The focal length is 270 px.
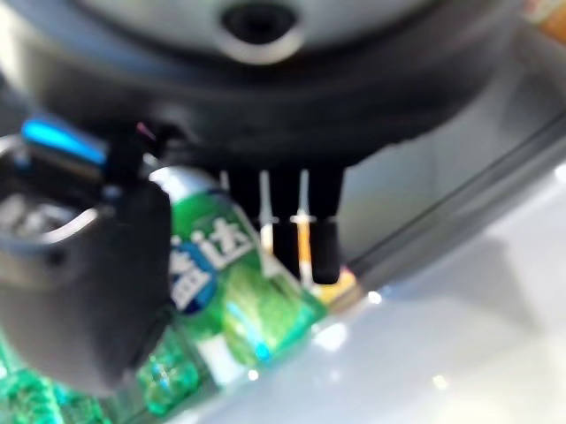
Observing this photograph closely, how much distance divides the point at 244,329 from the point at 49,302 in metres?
0.043

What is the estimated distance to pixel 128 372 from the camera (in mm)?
66

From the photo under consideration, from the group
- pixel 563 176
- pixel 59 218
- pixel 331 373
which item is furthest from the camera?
pixel 563 176

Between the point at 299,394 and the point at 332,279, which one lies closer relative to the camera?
the point at 299,394

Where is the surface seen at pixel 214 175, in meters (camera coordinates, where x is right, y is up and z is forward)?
(-0.024, 0.016, 0.093)

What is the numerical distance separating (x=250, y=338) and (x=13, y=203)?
0.057m

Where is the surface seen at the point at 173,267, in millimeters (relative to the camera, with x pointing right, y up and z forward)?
(-30, -13, 74)

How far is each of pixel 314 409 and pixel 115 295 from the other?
5.0 cm

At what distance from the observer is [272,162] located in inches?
2.87

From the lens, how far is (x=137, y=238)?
0.053m

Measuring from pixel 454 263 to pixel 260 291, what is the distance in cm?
4.9

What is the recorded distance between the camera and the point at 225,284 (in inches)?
2.91

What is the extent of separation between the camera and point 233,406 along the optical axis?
73mm

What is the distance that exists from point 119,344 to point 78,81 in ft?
0.178

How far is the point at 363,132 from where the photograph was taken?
61 mm

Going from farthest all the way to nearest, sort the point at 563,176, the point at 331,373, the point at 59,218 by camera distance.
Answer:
the point at 563,176 > the point at 331,373 > the point at 59,218

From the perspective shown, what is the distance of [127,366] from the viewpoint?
6.5 centimetres

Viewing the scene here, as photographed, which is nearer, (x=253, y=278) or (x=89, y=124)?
(x=89, y=124)

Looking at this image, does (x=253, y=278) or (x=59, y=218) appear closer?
(x=59, y=218)

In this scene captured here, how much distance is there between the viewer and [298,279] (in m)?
0.104

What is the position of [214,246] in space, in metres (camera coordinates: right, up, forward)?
(-0.020, -0.008, 0.077)

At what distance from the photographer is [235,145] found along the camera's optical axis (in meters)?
0.063
